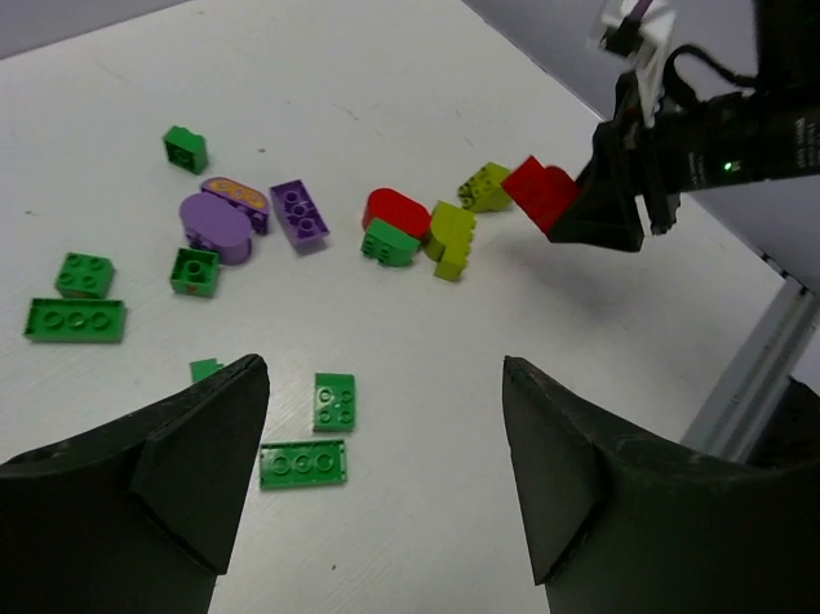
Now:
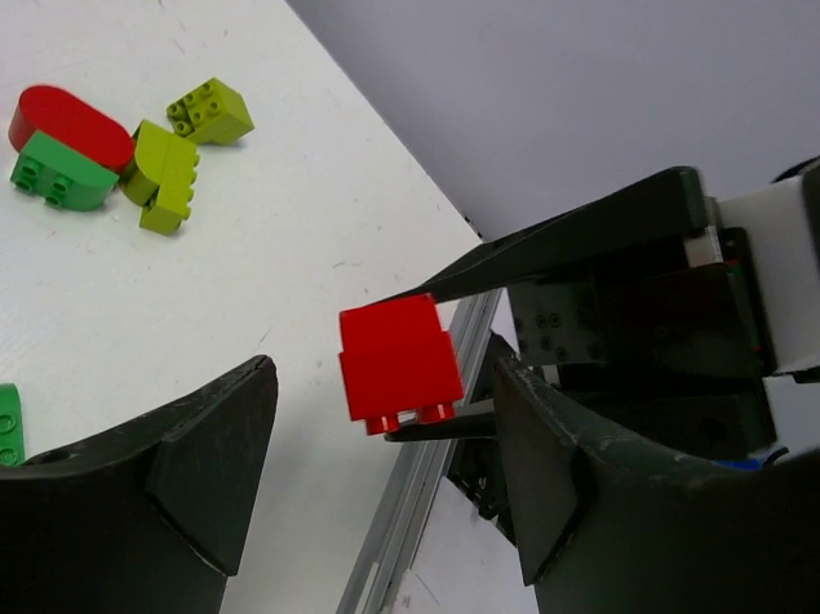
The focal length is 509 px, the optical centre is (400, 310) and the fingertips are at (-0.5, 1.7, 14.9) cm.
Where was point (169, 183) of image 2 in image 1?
[453, 243]
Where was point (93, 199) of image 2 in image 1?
[404, 258]
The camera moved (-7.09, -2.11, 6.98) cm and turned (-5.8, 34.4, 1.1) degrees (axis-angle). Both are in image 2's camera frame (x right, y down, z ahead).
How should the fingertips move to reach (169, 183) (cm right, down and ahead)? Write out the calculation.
In image 1: (453, 243)
Lens distortion: small
Without the rotation = (453, 243) rotated by (5.8, -34.4, -1.1) degrees = (119, 177)
Parallax in x = 119 - 169 = -50 px
Pixels from centre = 119 - 400 = -281 px
Depth = (focal length × move right - pixels from centre × move ahead) / parallax = (509 × (-7.09) - (-281) × 6.98) / (-50) = (-3608.81 - (-1961.38)) / (-50) = -1647.43 / (-50) = 32.9 cm
Right of the camera = (x - centre x) × depth / focal length = (169 - 400) × 32.9 / 509 = -14.9 cm
Down from the camera = (y - centre y) × depth / focal length = (183 - 310) × 32.9 / 509 = -8.2 cm
Offset = (right, down, depth) - fingertips = (-14.9, -8.2, 32.9) - (-0.5, 1.7, 14.9) = (-14.4, -9.9, 18.0) cm
Between the fingers? no
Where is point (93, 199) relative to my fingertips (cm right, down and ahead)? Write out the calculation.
In image 1: (404, 258)
Lens distortion: too large to triangulate
Estimated depth ≈ 31.3 cm
Right of the camera ≈ -19.2 cm
Down from the camera ≈ -6.9 cm
Offset = (right, down, depth) - fingertips = (-19.2, -6.9, 31.3) - (-0.5, 1.7, 14.9) = (-18.7, -8.6, 16.4) cm
Between the fingers? no
